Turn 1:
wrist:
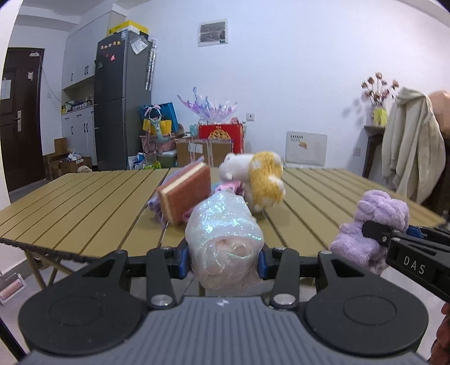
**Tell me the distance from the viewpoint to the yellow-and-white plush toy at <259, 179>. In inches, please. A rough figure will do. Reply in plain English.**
The camera is 14 inches from the yellow-and-white plush toy at <259, 179>.

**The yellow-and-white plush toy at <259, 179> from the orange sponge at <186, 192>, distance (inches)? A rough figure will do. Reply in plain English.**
approx 5 inches

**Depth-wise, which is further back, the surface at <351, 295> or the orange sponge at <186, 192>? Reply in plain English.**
The orange sponge at <186, 192> is deeper.

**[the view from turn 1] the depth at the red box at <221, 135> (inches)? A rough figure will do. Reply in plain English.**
It's roughly 73 inches from the lens.

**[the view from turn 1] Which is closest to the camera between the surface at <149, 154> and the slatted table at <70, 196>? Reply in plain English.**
The slatted table at <70, 196>, I think.

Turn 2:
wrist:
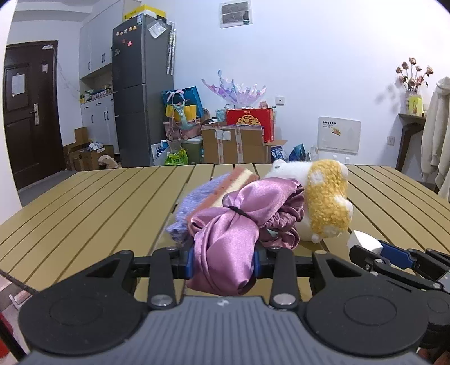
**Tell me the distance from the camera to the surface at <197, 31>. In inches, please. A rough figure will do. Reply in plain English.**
Its depth is about 76 inches.

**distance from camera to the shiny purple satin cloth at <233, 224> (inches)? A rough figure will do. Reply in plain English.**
Depth: 5 inches.

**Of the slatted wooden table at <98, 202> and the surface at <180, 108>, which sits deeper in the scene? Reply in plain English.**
My answer is the surface at <180, 108>.

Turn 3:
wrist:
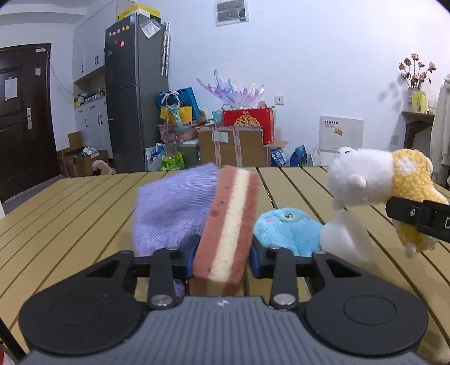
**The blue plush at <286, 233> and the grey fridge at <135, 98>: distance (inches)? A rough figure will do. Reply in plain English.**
Looks like 82 inches.

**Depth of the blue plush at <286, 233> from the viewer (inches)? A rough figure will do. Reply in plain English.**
The blue plush at <286, 233> sits about 8 inches away.

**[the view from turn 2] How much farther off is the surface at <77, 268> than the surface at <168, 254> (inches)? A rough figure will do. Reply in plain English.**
Roughly 5 inches.

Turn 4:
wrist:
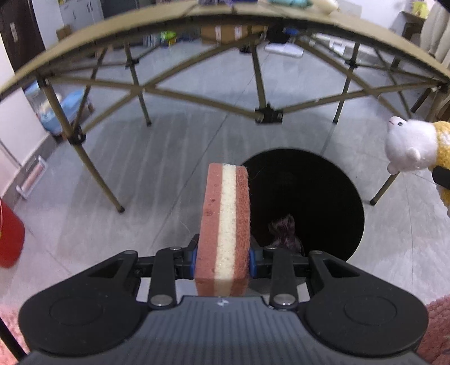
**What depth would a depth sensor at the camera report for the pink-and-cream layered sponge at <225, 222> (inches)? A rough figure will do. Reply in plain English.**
I'd estimate 5 inches.

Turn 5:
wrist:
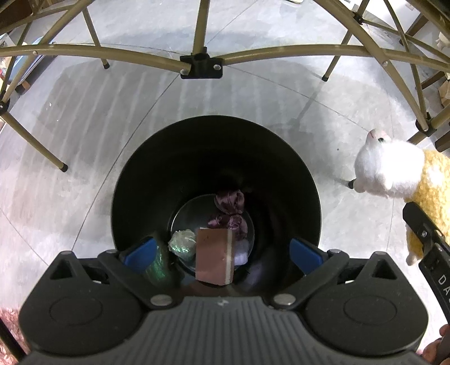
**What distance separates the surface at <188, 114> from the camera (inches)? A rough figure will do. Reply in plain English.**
Close to 22 inches.

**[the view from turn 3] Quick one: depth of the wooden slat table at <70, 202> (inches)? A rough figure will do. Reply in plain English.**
It's roughly 15 inches from the lens.

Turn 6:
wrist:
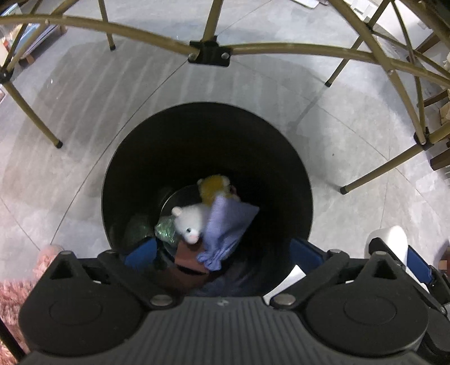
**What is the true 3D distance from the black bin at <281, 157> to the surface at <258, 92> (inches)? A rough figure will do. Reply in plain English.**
The distance is about 17 inches.

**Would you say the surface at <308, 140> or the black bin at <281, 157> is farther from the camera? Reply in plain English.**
Probably the surface at <308, 140>.

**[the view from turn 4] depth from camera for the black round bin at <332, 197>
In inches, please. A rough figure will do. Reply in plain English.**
Somewhere near 14 inches.

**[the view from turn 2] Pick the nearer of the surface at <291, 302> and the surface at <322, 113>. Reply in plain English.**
the surface at <291, 302>

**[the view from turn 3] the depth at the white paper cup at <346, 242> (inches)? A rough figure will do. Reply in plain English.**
About 6 inches from the camera.

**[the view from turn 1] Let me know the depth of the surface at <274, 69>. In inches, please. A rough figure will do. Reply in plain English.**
Depth: 77 inches.

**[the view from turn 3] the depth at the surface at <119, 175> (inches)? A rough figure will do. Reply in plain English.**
About 22 inches.

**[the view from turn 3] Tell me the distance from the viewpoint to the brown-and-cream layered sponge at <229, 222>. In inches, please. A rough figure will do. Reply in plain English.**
Its depth is about 5 inches.

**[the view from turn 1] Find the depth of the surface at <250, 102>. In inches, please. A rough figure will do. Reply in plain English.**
Roughly 84 inches.

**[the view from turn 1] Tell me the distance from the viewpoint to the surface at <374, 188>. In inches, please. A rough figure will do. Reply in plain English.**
Around 22 inches.

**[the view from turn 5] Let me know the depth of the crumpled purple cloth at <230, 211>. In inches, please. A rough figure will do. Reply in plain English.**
Close to 17 inches.

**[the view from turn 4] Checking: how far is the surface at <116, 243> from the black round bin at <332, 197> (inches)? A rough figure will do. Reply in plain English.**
Estimated: 23 inches.

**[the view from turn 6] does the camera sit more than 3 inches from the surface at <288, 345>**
No.

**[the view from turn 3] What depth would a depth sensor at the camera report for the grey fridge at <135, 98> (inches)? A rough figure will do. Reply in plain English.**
About 71 inches.

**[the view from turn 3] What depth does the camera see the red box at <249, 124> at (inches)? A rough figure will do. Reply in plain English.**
Roughly 63 inches.

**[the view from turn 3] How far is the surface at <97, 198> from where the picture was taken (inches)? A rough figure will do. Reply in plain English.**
Close to 16 inches.

